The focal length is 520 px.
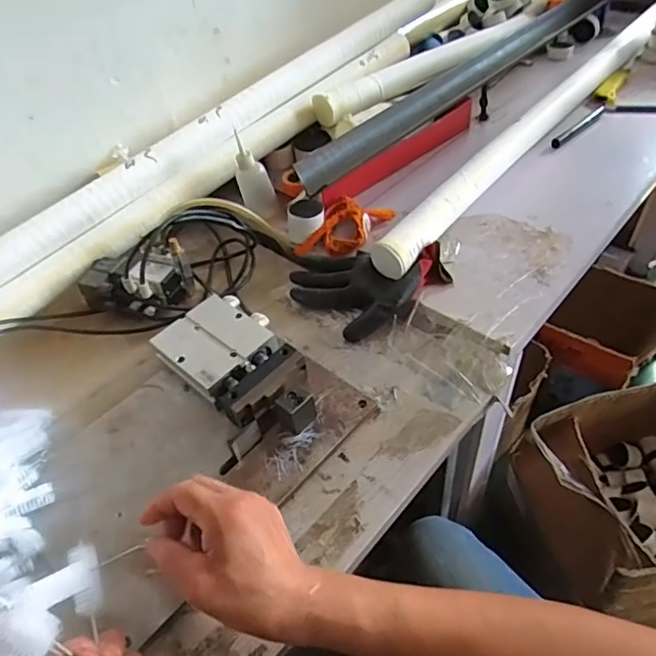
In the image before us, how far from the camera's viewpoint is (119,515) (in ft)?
1.59

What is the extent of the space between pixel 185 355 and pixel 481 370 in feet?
1.07

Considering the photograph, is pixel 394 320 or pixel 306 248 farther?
pixel 306 248

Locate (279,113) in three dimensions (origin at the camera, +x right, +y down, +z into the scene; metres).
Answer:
(-0.078, -0.347, 0.835)

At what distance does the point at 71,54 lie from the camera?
680 mm

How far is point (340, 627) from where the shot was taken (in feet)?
1.10

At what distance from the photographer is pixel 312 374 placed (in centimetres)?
58.3

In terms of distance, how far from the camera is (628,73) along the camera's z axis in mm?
1064

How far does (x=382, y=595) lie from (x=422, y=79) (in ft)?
2.72

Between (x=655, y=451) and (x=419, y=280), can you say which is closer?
(x=419, y=280)

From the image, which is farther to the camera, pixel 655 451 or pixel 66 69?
pixel 655 451

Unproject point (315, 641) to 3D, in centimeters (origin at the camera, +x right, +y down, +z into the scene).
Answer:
(-0.8, 20.6, 33.9)

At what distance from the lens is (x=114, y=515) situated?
0.49 m

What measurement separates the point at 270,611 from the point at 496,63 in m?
0.98

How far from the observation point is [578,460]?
88.1 centimetres

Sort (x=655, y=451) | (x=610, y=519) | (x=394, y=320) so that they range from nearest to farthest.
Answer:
(x=394, y=320)
(x=610, y=519)
(x=655, y=451)

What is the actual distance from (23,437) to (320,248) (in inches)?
16.63

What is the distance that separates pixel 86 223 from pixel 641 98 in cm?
102.0

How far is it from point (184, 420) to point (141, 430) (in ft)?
0.15

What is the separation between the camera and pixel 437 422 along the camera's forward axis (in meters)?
0.53

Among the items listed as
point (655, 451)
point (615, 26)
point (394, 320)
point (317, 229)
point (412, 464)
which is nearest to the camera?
point (412, 464)

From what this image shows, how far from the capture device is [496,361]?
566mm

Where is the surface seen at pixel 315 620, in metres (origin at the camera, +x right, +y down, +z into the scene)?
(-0.008, 0.192, 0.337)
